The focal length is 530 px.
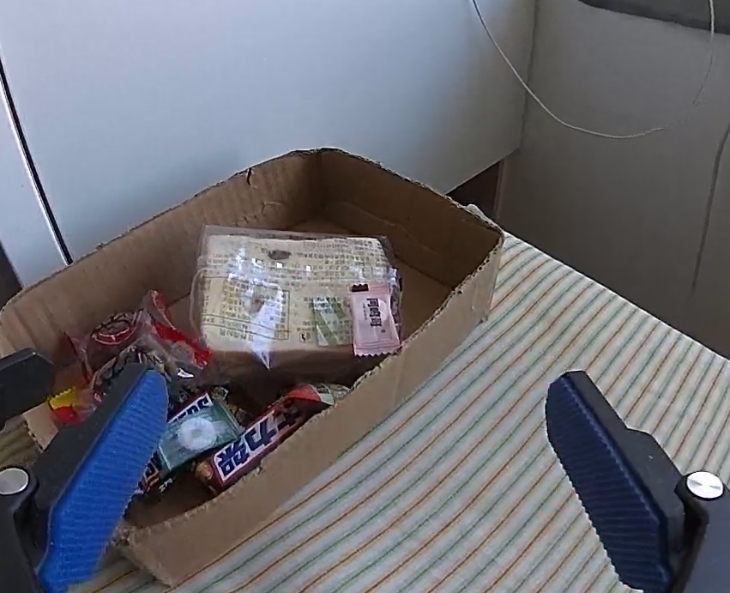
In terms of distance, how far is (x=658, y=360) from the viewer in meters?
0.297

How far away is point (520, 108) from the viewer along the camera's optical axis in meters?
0.699

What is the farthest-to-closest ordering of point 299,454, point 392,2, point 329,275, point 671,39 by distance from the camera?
point 671,39
point 392,2
point 329,275
point 299,454

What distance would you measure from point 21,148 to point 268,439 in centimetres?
23.7

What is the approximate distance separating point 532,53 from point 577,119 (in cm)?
11.0

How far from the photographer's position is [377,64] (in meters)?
0.468

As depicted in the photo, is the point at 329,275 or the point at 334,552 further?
the point at 329,275

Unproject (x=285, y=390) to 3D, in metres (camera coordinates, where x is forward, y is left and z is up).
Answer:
(0.271, 0.041, -0.049)

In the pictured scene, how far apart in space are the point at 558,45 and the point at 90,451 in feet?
2.298

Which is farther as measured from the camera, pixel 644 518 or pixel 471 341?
pixel 471 341

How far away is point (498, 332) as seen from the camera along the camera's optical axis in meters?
0.325

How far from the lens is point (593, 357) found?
30.3cm

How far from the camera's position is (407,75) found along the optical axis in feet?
1.646

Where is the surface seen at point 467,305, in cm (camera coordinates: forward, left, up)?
(28.3, -5.6, -0.5)

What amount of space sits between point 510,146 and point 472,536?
0.620 m

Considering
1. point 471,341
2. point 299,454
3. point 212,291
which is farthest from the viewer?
point 471,341

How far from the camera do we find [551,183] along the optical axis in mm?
728

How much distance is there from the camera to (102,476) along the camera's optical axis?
0.269 feet

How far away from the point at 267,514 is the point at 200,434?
0.049 meters

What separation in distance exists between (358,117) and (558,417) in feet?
1.419

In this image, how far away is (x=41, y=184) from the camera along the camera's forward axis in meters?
0.301

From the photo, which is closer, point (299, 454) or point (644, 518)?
point (644, 518)

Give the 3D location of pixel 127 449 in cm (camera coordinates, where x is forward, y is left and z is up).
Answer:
(9.3, 4.6, -3.1)
